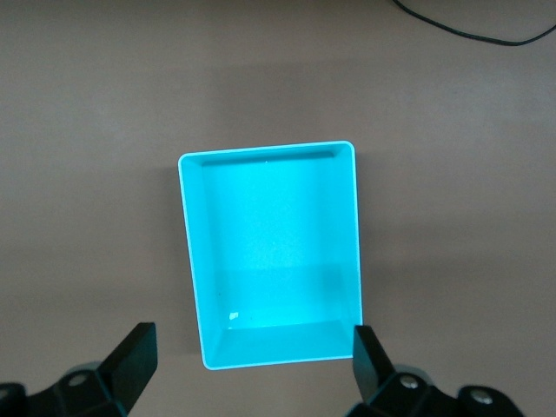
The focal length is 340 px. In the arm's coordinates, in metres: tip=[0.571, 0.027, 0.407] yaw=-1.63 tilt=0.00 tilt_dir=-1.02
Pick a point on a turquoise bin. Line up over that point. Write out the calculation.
Turquoise bin: pixel (271, 210)
Going straight down, the gripper lands at: (270, 218)
Gap right in the image ≈ 0.001 m
Gap up in the image ≈ 0.012 m
Image right, in the arm's axes = (cos(yaw), sin(yaw)) = (cos(-1.63), sin(-1.63)) = (-0.059, -0.998)
Image up, in the arm's axes = (-sin(yaw), cos(yaw)) = (0.998, -0.059)
Move = gap right × image right + gap up × image up = 0.001 × (-0.059, -0.998) + 0.012 × (0.998, -0.059) = (0.012, -0.002) m
Target = tip + move = (0.571, 0.027) + (0.012, -0.002) = (0.583, 0.025) m
Distance to move = √(0.012² + (-0.002)²) = 0.012 m
Lined up already (within 0.02 m)? 0.012 < 0.02, so yes
